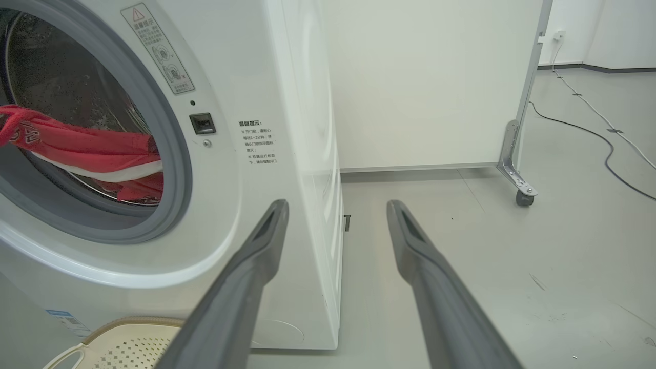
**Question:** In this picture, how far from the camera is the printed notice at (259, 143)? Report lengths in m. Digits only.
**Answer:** 0.235

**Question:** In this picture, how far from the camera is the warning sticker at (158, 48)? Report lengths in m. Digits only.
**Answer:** 0.210

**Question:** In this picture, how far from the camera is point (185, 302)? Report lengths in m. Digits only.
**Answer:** 0.389

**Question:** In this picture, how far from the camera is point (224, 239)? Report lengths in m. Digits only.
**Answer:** 0.325

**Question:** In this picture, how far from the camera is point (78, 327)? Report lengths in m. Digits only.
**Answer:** 0.478

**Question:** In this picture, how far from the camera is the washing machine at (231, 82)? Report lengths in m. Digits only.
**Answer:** 0.207

